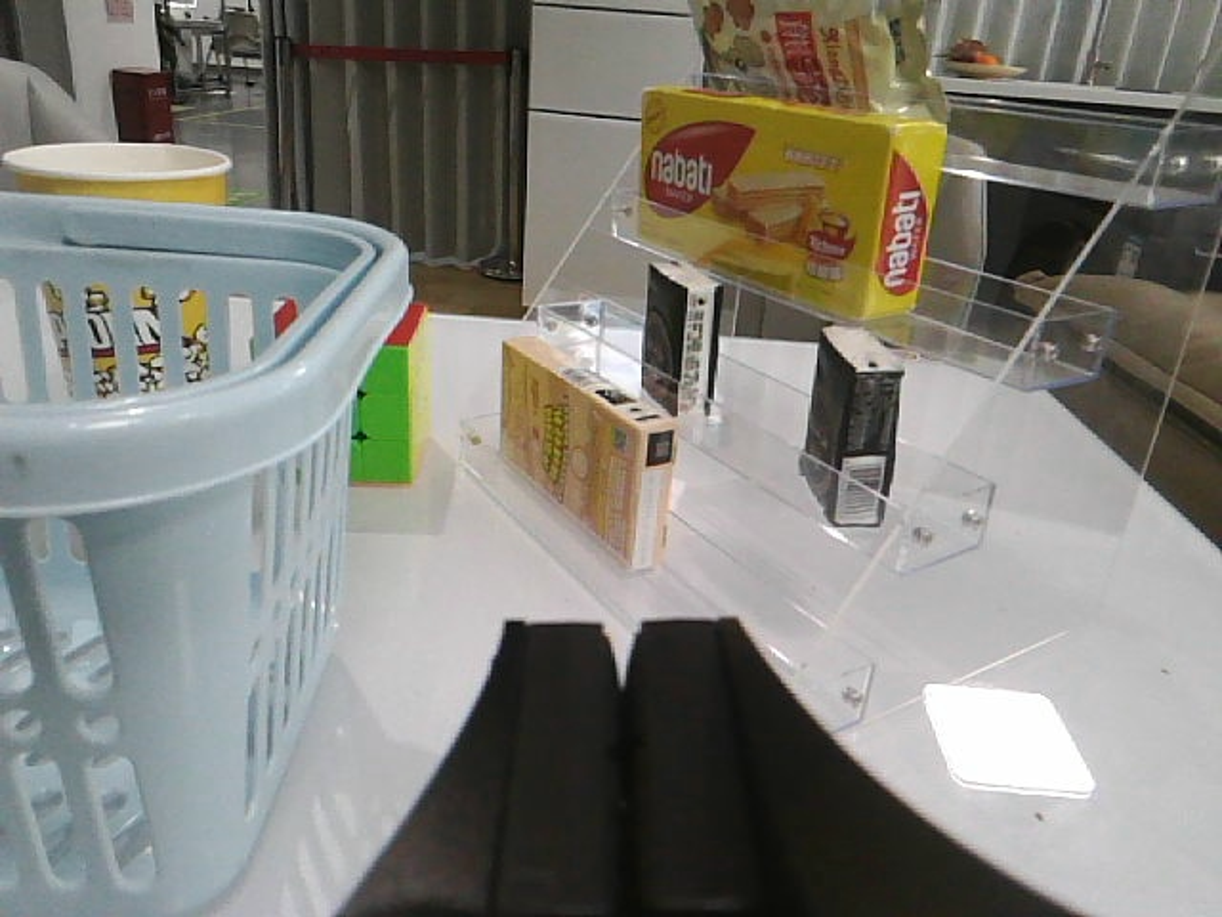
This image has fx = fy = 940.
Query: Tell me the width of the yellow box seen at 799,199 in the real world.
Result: 9.2 cm
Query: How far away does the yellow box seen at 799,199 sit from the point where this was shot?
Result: 47.2 cm
